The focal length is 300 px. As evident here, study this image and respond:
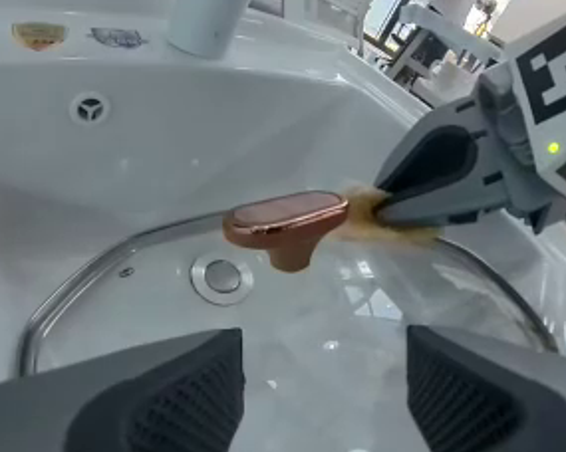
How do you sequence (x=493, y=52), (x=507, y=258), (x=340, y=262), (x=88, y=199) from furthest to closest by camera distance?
(x=493, y=52) → (x=340, y=262) → (x=507, y=258) → (x=88, y=199)

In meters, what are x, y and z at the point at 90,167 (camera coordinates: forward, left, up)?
(0.205, 0.146, 0.040)

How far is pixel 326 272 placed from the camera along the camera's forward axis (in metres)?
0.35

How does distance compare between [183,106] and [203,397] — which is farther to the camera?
[183,106]

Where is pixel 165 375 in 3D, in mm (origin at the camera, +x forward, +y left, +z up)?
(66, 27, -35)

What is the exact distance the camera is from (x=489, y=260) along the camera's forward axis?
0.913ft

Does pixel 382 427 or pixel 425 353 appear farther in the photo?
pixel 382 427

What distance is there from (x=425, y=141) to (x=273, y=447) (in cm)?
26.3

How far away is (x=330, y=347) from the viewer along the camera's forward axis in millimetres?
286

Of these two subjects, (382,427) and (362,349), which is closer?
(382,427)

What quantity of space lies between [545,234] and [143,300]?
1.298 ft

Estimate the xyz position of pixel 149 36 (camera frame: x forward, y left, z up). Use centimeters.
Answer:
(20.1, 11.0, 14.6)

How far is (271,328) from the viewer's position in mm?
282

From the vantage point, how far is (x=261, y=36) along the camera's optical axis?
29.7 cm

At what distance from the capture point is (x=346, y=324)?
1.013 ft

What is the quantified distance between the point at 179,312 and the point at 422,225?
0.21 metres

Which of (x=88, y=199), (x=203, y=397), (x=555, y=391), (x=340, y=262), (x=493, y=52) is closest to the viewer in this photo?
(x=555, y=391)

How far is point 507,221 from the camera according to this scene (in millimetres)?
257

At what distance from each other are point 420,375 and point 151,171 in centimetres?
24.0

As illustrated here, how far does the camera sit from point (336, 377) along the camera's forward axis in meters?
0.27

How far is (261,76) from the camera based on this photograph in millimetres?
249

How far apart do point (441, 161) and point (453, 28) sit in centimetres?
158.7

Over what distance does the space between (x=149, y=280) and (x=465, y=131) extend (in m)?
0.28
